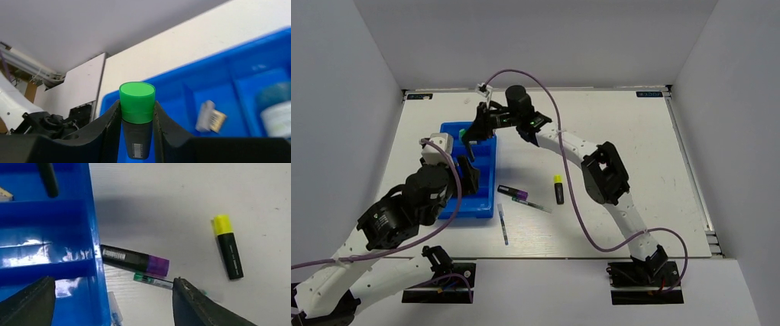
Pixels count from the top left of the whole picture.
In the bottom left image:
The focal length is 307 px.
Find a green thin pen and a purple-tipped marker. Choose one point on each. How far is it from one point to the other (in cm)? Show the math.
Green thin pen: pixel (164, 283), depth ≈ 45.0 cm
Purple-tipped marker: pixel (133, 260), depth ≈ 44.4 cm
Difference across the image ≈ 5.8 cm
Depth difference = 45.0 - 44.4 = 0.6 cm
Total distance = √(difference across the image² + depth difference²) = √(5.8² + 0.6²) = 5.8 cm
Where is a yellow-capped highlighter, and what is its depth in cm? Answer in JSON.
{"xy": [227, 245], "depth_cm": 48.2}
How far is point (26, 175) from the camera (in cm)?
45.8
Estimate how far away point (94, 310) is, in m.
0.395
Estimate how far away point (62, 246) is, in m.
0.438
